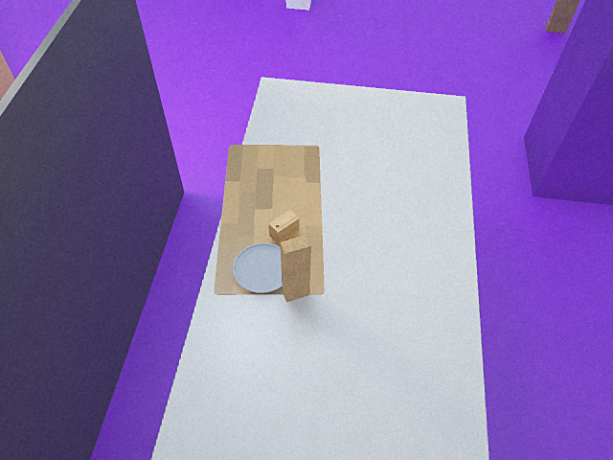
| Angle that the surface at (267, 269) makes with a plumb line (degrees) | 90 |
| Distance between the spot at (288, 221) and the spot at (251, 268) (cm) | 14 |
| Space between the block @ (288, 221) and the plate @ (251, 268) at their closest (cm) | 1 |
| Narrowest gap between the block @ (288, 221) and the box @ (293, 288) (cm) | 12 |
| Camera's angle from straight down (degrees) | 37 |
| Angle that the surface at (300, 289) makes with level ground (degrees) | 90 |
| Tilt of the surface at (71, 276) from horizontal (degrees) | 90 |
